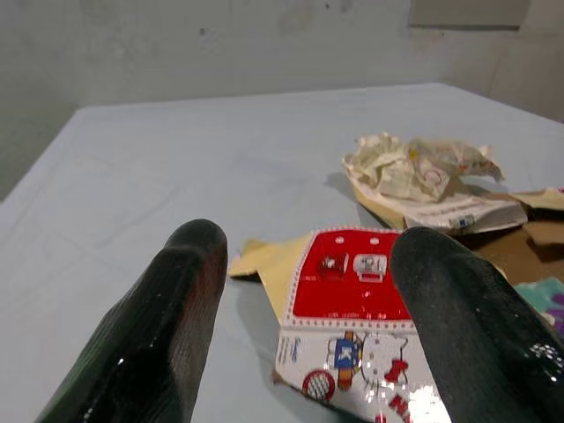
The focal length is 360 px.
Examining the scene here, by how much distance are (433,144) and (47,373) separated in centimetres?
32.5

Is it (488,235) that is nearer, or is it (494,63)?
(488,235)

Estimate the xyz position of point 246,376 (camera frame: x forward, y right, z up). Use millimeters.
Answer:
(181, -21, -84)

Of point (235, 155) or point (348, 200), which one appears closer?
point (348, 200)

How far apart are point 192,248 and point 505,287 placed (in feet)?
0.21

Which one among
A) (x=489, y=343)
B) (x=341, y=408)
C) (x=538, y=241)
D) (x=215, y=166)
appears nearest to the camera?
(x=489, y=343)

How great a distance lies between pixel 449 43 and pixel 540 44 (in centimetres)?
23.9

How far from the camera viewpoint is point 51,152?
1.501ft

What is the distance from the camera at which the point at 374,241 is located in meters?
0.22

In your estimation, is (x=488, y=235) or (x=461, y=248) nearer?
(x=461, y=248)

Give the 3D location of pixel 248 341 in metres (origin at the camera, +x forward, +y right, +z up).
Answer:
(0.200, -0.021, -0.073)

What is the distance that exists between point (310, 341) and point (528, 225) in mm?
177

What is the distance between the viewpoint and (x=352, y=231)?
0.24 m

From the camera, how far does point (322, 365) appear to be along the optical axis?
170 mm

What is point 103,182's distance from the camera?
1.238 ft

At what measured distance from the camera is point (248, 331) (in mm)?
205

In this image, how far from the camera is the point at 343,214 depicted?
1.041 ft

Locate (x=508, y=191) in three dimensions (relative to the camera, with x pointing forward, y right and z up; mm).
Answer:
(360, 224, 20)

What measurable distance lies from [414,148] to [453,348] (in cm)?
28.3

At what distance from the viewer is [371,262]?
8.01 inches

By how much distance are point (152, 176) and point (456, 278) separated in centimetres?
36.8

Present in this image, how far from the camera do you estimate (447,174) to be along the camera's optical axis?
0.33 m

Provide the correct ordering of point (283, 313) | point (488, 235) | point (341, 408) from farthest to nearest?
point (488, 235)
point (283, 313)
point (341, 408)
